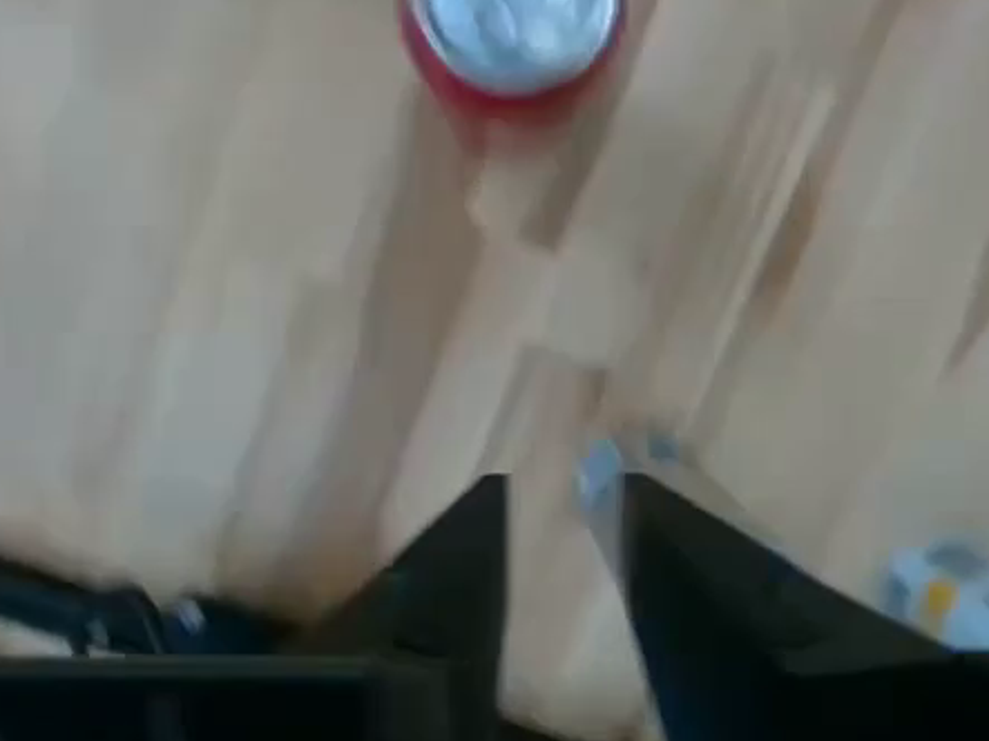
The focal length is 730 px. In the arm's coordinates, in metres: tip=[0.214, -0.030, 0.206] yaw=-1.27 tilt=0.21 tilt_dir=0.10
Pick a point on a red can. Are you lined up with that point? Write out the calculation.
Red can: at (512, 34)
Where the gripper would land: (509, 356)
Offset right in the picture ~ -0.003 m
Offset up in the picture ~ 0.097 m
Picture right, in the arm's axes = (cos(yaw), sin(yaw)) = (cos(-1.27), sin(-1.27)) = (0.296, -0.955)
Picture up, in the arm's axes = (-sin(yaw), cos(yaw)) = (0.955, 0.296)
Move = offset right * picture right + offset up * picture up = -0.003 * (0.296, -0.955) + 0.097 * (0.955, 0.296) = (0.092, 0.032) m
Target = tip + move = (0.214, -0.030) + (0.092, 0.032) = (0.306, 0.002) m
Distance to move = sqrt(0.092**2 + 0.032**2) = 0.097 m
Lined up (within 0.02 m)? 0.097 >= 0.02, so no
